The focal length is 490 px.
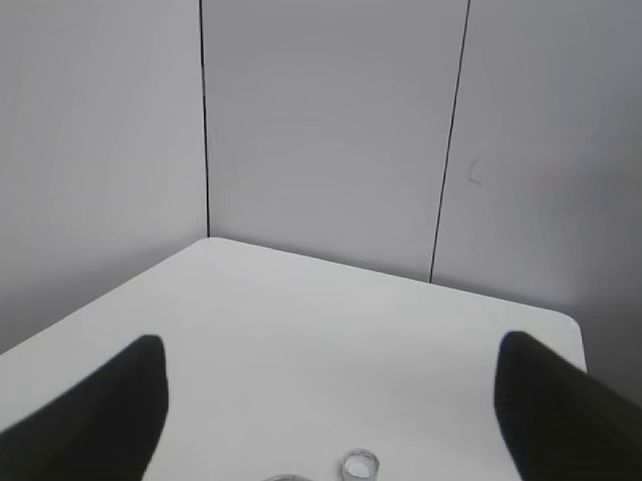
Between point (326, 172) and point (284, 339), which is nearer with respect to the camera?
point (284, 339)

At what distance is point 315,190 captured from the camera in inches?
27.71

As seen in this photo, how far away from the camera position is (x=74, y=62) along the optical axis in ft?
1.791

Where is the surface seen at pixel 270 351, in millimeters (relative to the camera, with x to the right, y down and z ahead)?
(-53, 133, 517)

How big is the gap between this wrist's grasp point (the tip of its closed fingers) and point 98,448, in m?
0.053

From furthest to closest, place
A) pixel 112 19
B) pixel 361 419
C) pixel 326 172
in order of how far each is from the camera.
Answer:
pixel 326 172, pixel 112 19, pixel 361 419

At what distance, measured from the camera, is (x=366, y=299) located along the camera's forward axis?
2.056 ft

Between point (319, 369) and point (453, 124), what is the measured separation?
0.332 metres

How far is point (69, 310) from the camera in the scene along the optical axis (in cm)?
61.7

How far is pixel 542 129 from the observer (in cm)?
57.1

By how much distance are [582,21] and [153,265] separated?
614 millimetres

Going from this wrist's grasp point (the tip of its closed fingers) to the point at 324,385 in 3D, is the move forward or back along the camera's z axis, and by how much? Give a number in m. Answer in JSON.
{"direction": "forward", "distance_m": 0.353}

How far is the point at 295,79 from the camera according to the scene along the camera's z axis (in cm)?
65.8

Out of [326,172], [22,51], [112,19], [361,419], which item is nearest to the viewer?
[361,419]

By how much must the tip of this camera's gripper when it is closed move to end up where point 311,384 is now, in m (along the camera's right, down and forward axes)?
(-0.012, 0.118, 0.352)

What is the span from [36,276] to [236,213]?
28.5 cm

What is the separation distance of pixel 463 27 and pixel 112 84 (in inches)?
16.30

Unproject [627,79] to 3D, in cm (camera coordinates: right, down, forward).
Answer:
(32.3, -15.2, 52.5)

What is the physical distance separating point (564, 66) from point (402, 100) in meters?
0.180

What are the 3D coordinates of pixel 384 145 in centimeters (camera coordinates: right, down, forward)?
(8.3, -10.2, 64.4)

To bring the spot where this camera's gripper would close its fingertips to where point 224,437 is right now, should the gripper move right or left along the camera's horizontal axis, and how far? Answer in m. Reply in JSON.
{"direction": "left", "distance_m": 0.082}

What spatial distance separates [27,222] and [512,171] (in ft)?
1.832

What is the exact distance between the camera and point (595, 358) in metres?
0.643

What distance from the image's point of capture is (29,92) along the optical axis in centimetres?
51.3

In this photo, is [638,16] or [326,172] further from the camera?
[326,172]

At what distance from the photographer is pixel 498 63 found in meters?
0.563

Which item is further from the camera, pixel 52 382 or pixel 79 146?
pixel 79 146
